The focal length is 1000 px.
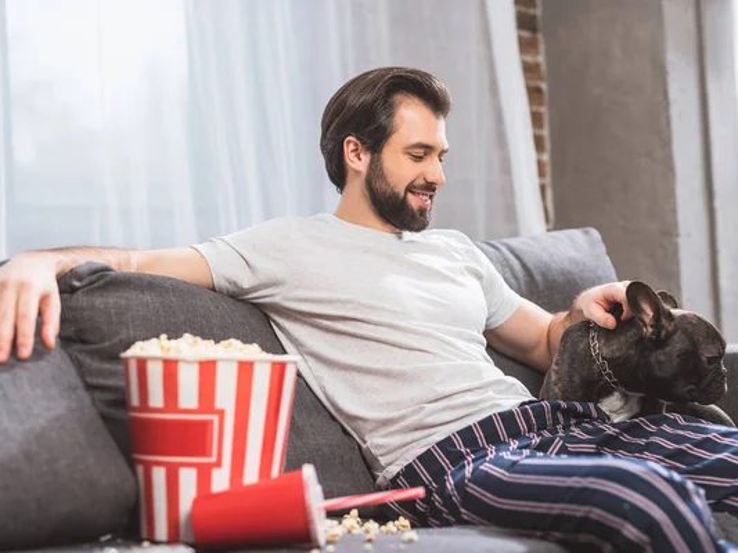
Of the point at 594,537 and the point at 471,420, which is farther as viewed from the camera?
the point at 471,420

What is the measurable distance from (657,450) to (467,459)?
1.28ft

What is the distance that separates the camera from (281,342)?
2.06 metres

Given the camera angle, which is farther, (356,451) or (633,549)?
(356,451)

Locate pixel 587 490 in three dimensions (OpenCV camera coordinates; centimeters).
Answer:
(33, 32, 150)

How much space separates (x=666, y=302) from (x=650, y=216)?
1.43 metres

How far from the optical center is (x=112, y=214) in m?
2.72

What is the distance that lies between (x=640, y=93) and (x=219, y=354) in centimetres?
280

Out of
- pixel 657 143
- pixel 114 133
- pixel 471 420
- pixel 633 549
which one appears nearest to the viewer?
pixel 633 549

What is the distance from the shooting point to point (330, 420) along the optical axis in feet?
6.59

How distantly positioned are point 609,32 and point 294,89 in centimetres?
142

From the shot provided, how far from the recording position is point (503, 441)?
1.87 meters

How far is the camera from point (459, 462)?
1.81 m

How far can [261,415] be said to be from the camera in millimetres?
1472

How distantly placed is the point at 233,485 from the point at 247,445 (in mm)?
62

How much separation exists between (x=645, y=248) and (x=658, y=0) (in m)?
0.92

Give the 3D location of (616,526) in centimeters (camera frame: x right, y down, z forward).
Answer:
(36, 36, 144)

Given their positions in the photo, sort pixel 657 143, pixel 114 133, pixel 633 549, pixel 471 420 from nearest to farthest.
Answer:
pixel 633 549
pixel 471 420
pixel 114 133
pixel 657 143

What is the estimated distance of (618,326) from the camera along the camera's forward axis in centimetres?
226

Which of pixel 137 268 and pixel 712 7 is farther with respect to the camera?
pixel 712 7

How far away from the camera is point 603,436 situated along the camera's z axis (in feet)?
6.34

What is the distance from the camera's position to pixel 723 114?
379cm

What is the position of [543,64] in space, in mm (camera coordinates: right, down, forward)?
(730, -890, 4171)
